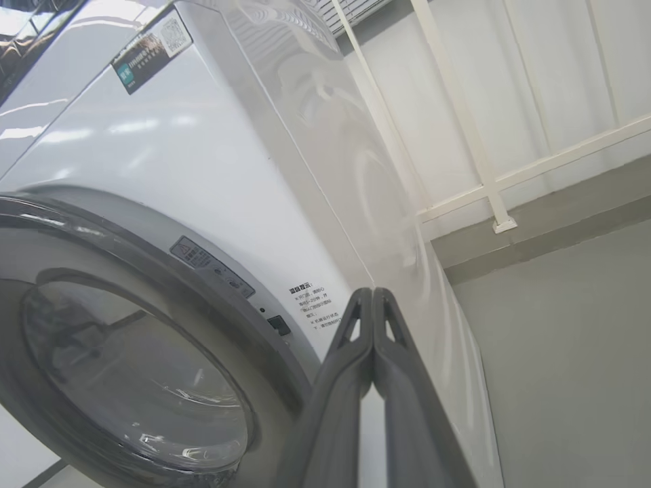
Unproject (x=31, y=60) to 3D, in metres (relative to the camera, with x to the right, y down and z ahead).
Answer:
(-0.205, -0.128, 0.242)

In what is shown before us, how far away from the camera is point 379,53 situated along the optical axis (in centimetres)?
86.2

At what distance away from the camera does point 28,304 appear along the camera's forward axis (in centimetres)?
38.8

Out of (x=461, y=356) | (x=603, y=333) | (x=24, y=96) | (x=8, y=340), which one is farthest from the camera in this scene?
(x=603, y=333)

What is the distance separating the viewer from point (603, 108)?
0.783 meters

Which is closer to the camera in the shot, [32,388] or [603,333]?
[32,388]

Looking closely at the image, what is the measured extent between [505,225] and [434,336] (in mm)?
665

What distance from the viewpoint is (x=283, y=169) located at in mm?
233

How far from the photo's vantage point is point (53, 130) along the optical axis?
0.259 metres

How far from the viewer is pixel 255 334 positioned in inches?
9.61

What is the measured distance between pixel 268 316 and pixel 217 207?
9.9 cm

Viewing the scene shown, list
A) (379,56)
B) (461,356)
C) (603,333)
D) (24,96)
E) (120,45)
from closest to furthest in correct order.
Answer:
(120,45)
(24,96)
(461,356)
(603,333)
(379,56)

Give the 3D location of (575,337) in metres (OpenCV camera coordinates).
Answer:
(0.507, 0.193, 0.623)

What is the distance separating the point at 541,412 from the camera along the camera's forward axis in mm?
543

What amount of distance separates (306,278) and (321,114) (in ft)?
0.582

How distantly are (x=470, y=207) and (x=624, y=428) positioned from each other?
67.3cm

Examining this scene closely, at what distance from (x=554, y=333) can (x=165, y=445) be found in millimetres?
732

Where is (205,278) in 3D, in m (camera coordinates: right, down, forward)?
(-0.086, 0.025, 0.248)

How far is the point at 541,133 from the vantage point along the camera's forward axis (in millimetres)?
850

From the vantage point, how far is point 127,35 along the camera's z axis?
0.215m

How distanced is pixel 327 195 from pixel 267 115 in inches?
3.04

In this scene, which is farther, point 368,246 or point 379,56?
point 379,56
